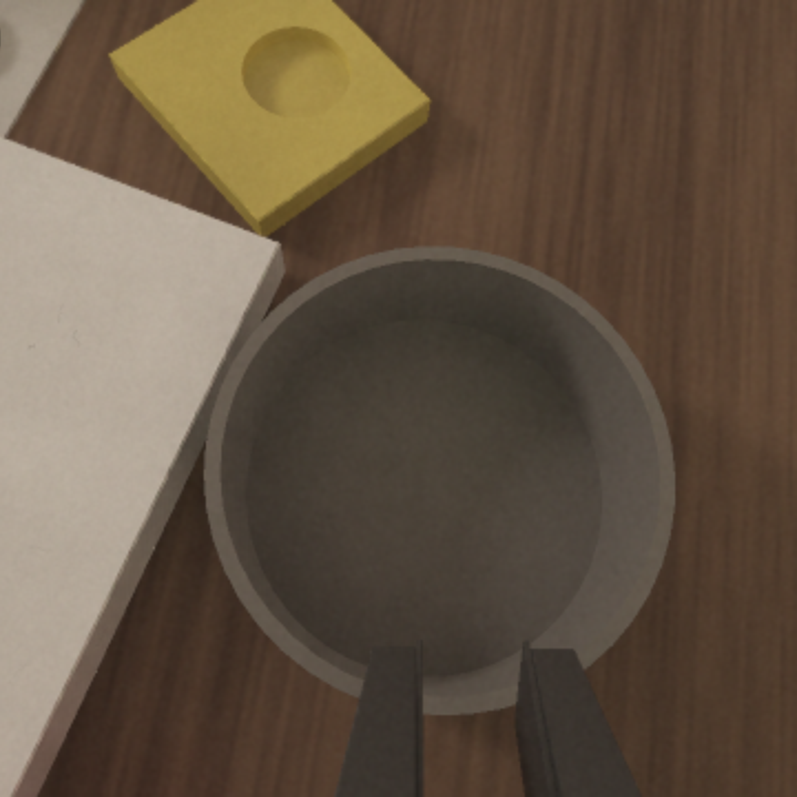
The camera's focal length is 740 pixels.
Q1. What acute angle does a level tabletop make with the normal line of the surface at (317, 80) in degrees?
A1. 90°.

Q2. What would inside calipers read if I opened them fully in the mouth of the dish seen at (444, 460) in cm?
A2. 9 cm.

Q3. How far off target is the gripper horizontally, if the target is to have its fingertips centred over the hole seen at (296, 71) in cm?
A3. 15 cm.

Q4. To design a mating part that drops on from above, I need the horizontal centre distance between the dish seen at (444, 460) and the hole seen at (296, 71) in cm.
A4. 11 cm.

